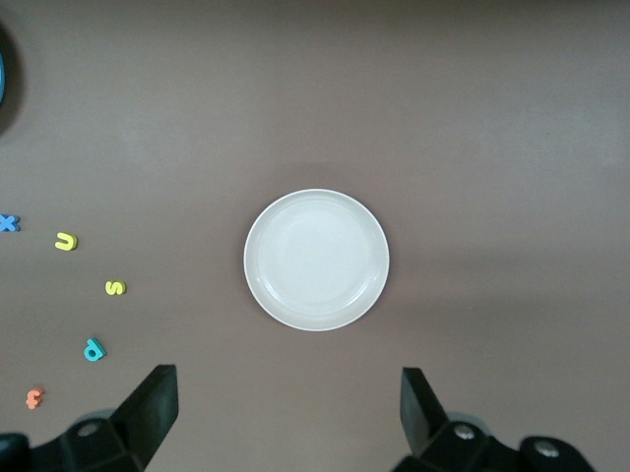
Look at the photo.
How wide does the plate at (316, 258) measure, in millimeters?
Best guess: 198 millimeters.
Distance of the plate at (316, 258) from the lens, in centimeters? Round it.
It's roughly 54 centimeters from the lens.
